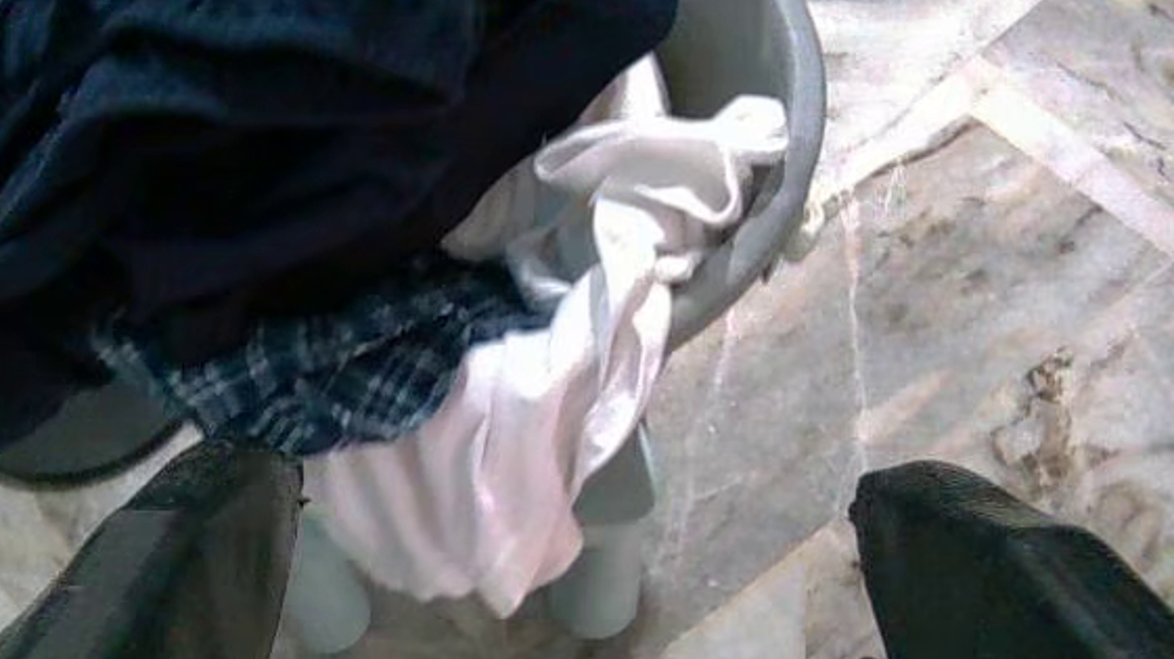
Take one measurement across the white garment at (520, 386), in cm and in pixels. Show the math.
Actual span ≈ 20.6 cm
Edges: (392, 587), (690, 122)
Apparent span = √((690 - 392)² + (587 - 122)²) = 552 px
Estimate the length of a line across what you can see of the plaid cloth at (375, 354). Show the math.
Actual span ≈ 13.2 cm
Edges: (156, 397), (544, 321)
Apparent span = √((544 - 156)² + (397 - 321)²) = 395 px
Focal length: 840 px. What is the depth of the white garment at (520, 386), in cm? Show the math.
Distance from the camera = focal length × actual span / apparent span = 840 × 20.6 / 552 = 31.3 cm
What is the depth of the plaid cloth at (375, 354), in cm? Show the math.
Distance from the camera = focal length × actual span / apparent span = 840 × 13.2 / 395 = 28.1 cm
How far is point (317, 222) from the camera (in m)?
0.245
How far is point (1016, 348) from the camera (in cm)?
94.1
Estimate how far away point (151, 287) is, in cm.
24.1
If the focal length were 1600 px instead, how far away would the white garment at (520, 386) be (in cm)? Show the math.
Distance from the camera = focal length × actual span / apparent span = 1600 × 20.6 / 552 = 59.7 cm
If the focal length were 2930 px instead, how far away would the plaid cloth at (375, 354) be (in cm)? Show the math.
Distance from the camera = focal length × actual span / apparent span = 2930 × 13.2 / 395 = 97.9 cm
